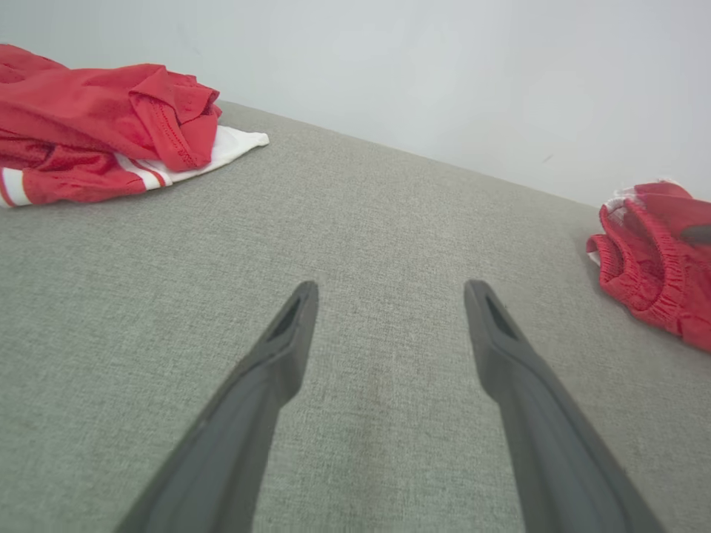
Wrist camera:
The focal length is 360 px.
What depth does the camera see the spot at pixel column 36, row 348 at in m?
The range from the camera to the spot at pixel column 36, row 348 is 0.171 m.
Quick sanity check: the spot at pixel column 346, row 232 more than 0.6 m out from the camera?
Nope.
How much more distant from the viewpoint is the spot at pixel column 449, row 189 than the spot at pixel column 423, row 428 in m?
Along the viewing axis, the spot at pixel column 449, row 189 lies beyond the spot at pixel column 423, row 428 by 0.188 m.
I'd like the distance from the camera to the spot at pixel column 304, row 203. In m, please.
The camera sees the spot at pixel column 304, row 203 at a depth of 0.282 m.
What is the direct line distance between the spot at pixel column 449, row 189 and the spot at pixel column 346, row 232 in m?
From the spot at pixel column 449, row 189 to the spot at pixel column 346, row 232 it is 0.149 m.
